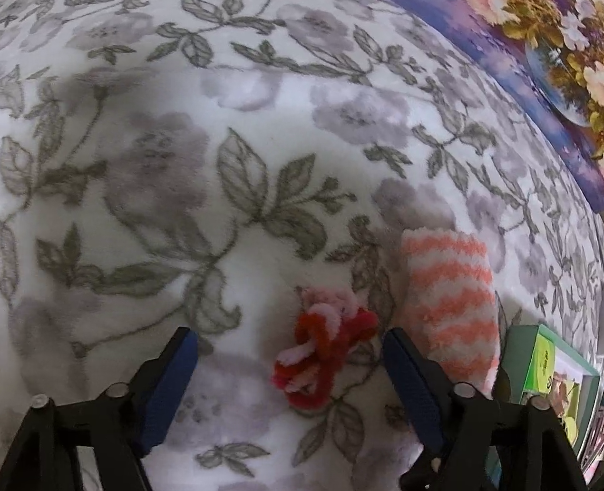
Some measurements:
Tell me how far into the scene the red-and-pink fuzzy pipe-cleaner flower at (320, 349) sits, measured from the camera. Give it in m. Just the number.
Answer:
0.115
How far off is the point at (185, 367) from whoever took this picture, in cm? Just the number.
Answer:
9.6
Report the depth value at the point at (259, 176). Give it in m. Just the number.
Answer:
0.150
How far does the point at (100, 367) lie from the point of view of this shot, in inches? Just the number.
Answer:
4.1
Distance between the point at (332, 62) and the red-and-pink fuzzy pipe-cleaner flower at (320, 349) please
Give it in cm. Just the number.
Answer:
19.8
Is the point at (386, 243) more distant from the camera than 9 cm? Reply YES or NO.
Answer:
YES
